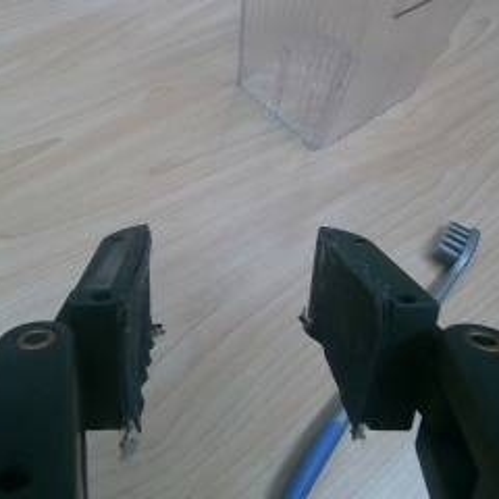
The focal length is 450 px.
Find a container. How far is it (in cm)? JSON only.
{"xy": [333, 63], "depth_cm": 22.7}
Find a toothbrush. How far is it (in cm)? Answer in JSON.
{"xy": [460, 244], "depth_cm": 23.8}
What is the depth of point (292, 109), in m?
0.274
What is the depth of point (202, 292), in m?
0.230
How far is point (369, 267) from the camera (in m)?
0.087
